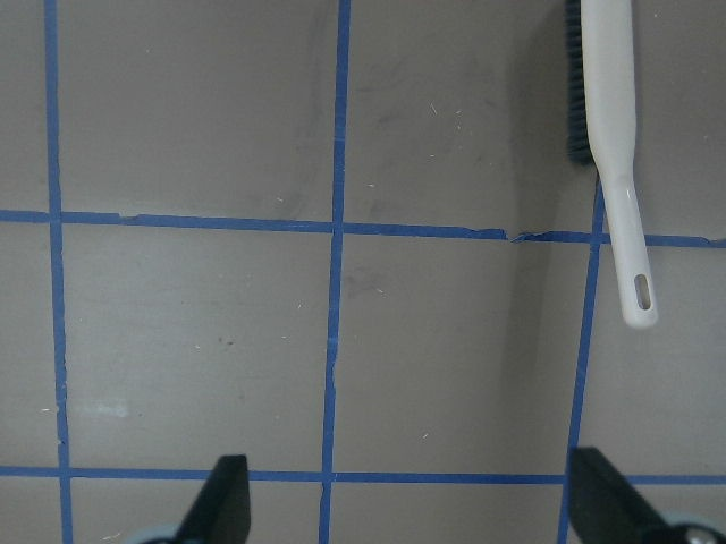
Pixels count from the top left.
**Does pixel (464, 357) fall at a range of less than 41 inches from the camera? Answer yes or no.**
yes

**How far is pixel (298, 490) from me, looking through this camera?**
Close to 19.9 inches.

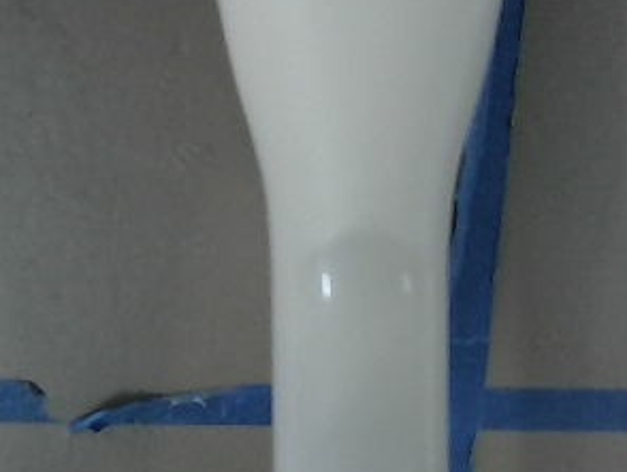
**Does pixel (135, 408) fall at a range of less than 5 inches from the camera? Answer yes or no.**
no

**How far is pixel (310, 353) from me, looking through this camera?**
Close to 5.2 inches.

